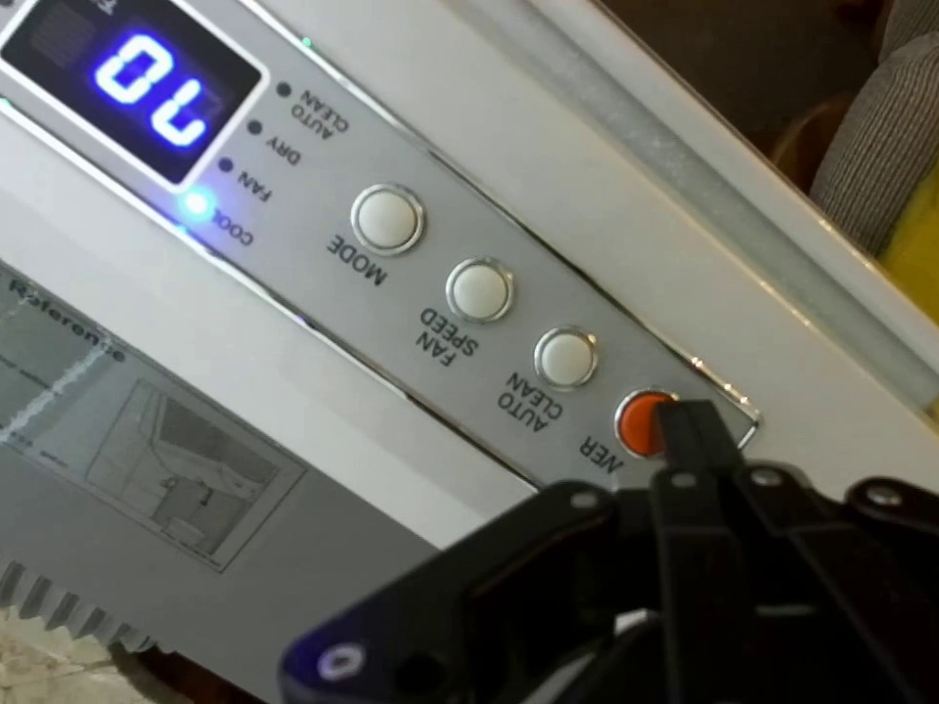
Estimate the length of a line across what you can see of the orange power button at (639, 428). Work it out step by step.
Physical size ~ 1.6 cm
Edge pixels: (633, 453), (650, 389)
Size in pixels = sqrt((650 - 633)**2 + (453 - 389)**2) = 66 px
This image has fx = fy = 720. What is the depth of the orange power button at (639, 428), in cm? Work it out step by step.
Depth = focal length * physical size / size in pixels = 720 * 1.6 / 66 = 17.5 cm
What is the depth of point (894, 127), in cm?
50.8
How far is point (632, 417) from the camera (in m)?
0.173
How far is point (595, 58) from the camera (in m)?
0.168
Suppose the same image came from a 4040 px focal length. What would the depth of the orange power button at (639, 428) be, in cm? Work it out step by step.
Depth = focal length * physical size / size in pixels = 4040 * 1.6 / 66 = 97.9 cm
